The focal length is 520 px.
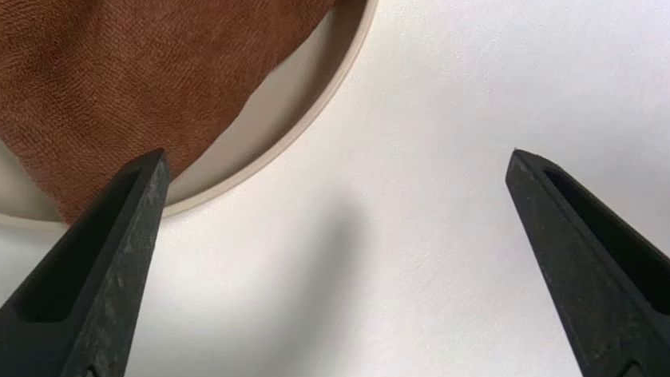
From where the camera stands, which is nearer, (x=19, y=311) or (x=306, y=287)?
(x=19, y=311)

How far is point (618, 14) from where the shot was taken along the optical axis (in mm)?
219

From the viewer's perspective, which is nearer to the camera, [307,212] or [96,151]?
[96,151]

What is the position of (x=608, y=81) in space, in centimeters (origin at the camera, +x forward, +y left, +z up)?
(21.8, -11.1, 4.4)

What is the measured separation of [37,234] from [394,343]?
6.06 inches

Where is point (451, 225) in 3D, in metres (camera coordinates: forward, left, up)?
(0.214, -0.047, -0.015)

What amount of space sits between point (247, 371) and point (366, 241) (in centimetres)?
7.1

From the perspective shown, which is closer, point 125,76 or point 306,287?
point 125,76

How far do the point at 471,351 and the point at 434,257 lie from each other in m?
0.040

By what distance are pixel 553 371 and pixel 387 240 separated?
0.085 metres

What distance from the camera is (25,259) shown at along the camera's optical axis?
0.204 meters

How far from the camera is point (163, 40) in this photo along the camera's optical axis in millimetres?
155

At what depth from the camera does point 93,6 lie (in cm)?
15.3

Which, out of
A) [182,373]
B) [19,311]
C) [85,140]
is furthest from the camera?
[182,373]

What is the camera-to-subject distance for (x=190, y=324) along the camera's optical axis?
0.680ft

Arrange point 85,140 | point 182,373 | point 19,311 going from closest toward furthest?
point 19,311, point 85,140, point 182,373

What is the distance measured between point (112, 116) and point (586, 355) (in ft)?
0.455

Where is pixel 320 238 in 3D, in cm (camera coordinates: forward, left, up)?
(21.1, 0.6, -2.0)

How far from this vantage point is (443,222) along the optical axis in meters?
0.214

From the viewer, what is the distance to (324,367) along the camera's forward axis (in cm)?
21.0

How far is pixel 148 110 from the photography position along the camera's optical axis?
15.8 cm

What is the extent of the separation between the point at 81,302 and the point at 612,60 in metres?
0.220

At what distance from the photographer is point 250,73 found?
0.169 meters
